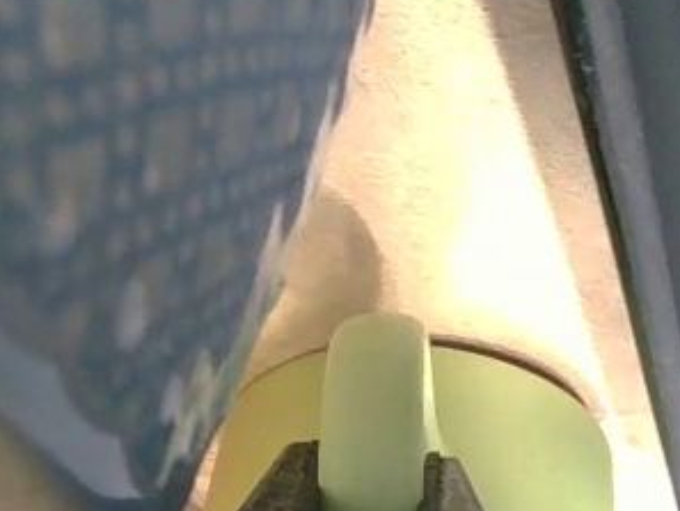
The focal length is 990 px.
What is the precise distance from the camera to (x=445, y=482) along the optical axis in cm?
12.0

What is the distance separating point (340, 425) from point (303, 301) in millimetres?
49

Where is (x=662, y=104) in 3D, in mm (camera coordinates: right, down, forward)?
(40, -19, 120)

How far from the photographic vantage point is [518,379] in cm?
17.0

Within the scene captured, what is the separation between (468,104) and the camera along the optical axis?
135 mm

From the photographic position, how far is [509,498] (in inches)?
6.03

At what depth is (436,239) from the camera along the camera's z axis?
15.7 cm

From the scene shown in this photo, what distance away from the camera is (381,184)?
0.147m

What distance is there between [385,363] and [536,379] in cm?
5.4

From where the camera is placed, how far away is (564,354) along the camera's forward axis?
7.07 inches

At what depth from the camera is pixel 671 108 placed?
0.123m

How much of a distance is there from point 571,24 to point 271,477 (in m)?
0.066

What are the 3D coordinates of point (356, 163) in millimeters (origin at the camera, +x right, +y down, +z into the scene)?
(3, -13, 145)

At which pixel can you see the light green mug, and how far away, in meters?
(523,482), 0.156 meters
